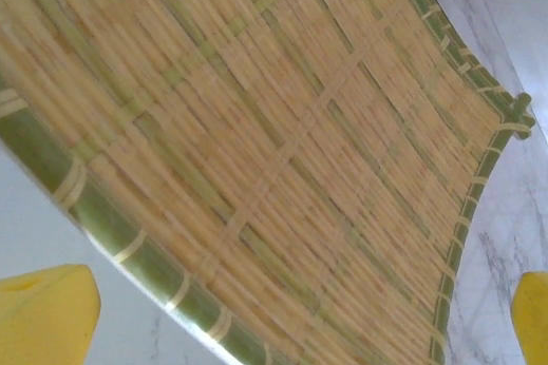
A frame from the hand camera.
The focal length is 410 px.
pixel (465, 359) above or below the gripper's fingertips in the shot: Below.
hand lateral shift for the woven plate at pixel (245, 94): Left by 2 cm.
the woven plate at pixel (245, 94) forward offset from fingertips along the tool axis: 8 cm.
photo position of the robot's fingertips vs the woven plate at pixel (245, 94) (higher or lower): Lower.
